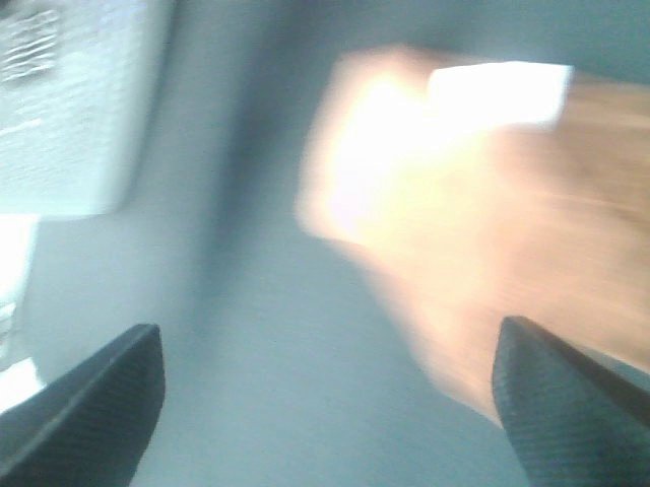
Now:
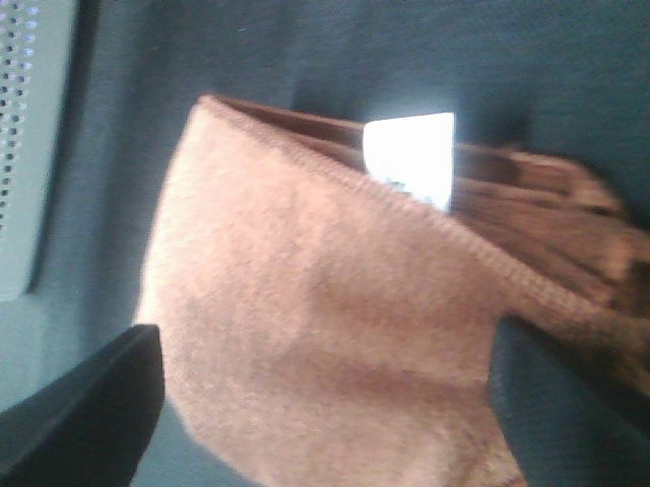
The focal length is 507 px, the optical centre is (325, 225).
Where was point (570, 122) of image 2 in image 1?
out of view
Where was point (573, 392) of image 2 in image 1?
on the gripper
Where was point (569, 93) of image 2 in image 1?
out of view
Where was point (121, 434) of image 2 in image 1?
on the gripper
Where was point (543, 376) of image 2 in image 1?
on the gripper
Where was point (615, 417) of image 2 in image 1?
on the gripper
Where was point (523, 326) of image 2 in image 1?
on the gripper
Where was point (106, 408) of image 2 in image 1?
on the gripper
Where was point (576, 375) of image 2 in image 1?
on the gripper
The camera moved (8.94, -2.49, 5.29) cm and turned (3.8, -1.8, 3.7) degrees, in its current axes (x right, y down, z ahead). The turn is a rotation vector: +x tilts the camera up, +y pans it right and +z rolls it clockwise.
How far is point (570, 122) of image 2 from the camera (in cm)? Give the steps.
In image 1: out of view, so can't triangulate
Depth by eye ≈ 13.2 cm
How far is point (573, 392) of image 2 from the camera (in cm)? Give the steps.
In image 1: it moves with the camera, so can't triangulate
Depth by eye ≈ 8.7 cm
